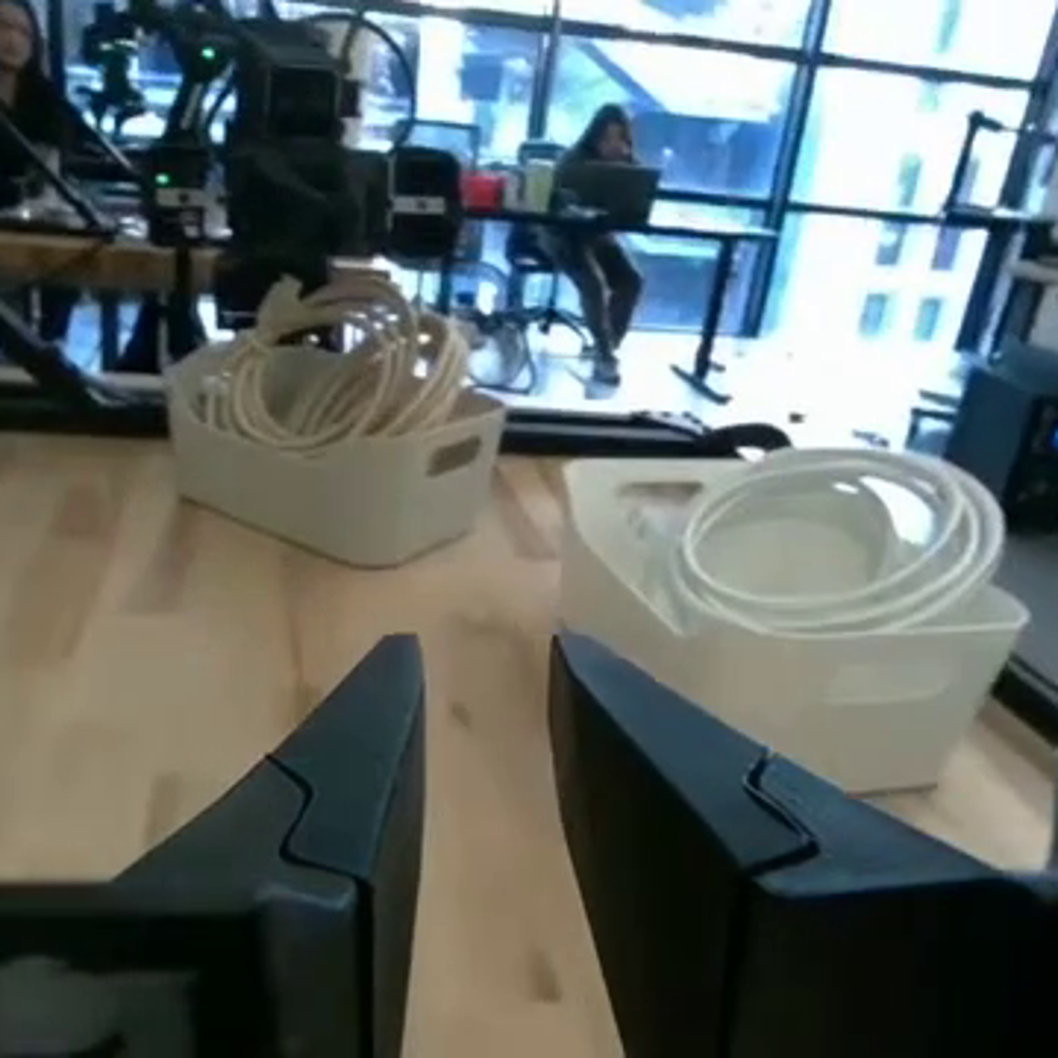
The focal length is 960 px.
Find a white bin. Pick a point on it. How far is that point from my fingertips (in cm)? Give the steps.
Where the fingertips would meet: at (509, 686), depth ≈ 10.9 cm
White bin: at (371, 501), depth ≈ 53.3 cm
Ahead = object depth − fingertip depth = 53.3 − 10.9 = 42.4 cm
Right of the fingertips ≈ -3.5 cm
Down from the fingertips ≈ -3.1 cm
Straight-line distance = √(ahead² + right² + down²) = √(42.4² + (-3.5)² + (-3.1)²) = 42.7 cm
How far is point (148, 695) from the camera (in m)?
0.412
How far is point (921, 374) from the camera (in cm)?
435.4
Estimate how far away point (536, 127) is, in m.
4.325
